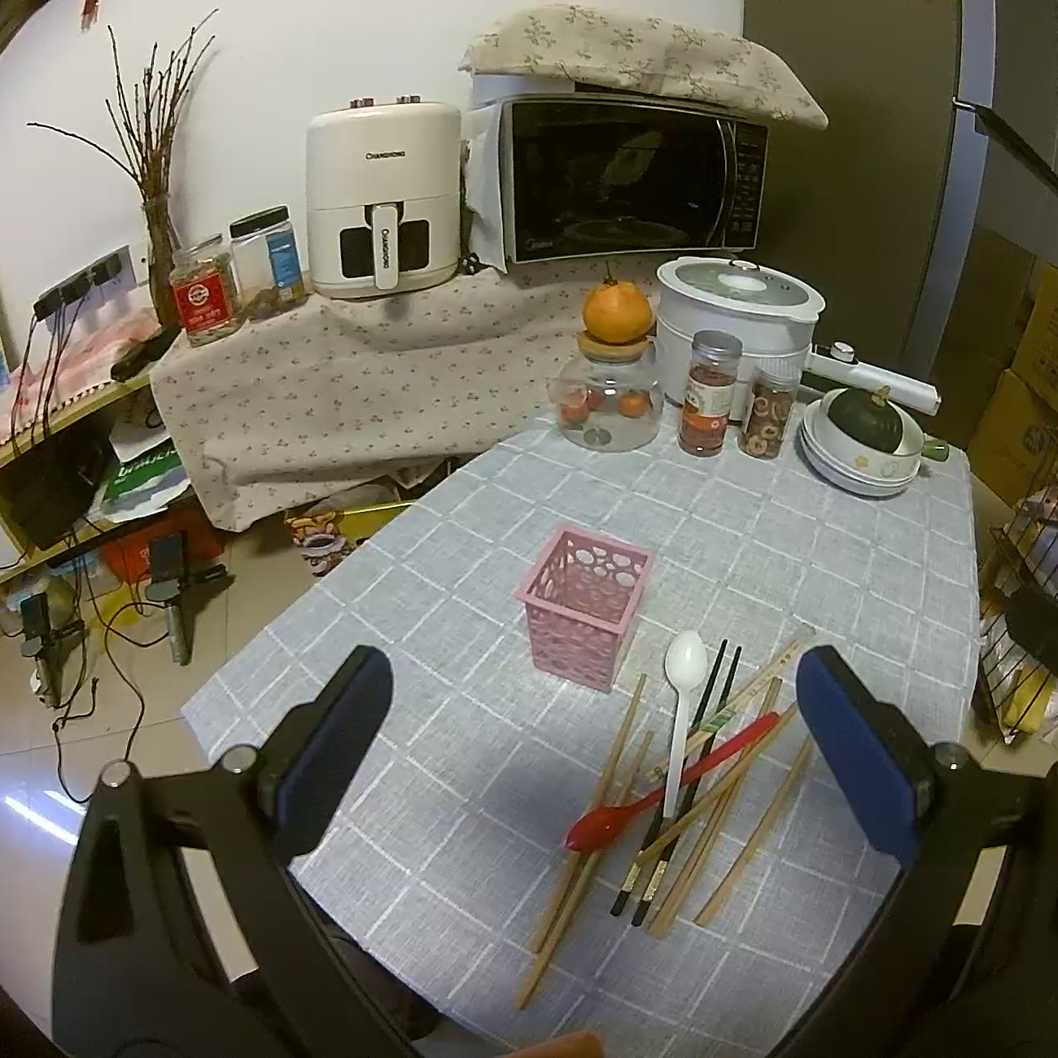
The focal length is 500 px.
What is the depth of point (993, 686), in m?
0.542
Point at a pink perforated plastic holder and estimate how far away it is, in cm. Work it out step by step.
Position in the image: (594, 596)
Edge pixels: (554, 673), (599, 536)
Size in pixels = sqrt((599 - 554)**2 + (673 - 536)**2) = 144 px
Real size ~ 11.4 cm
Depth = focal length * real size / size in pixels = 500 * 11.4 / 144 = 39.6 cm
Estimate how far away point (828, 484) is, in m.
0.578
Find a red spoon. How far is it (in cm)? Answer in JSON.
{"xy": [603, 824], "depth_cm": 28.7}
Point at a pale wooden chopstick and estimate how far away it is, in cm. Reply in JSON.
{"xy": [630, 714], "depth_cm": 36.7}
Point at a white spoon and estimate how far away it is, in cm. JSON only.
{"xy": [684, 659], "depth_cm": 39.1}
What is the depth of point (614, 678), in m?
0.367
